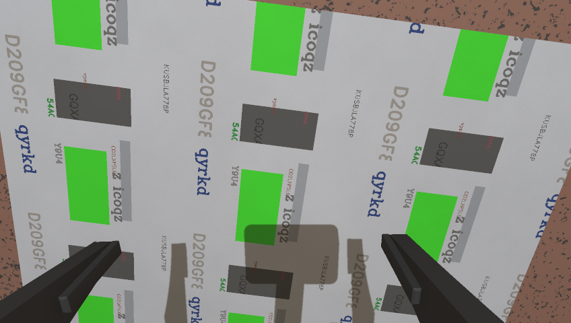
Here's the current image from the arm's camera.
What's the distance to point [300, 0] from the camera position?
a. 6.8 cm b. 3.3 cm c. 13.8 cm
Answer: c.
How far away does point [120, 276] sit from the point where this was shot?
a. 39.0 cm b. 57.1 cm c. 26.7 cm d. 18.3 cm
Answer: d.
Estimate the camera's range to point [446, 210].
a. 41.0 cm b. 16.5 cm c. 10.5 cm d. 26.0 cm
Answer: b.
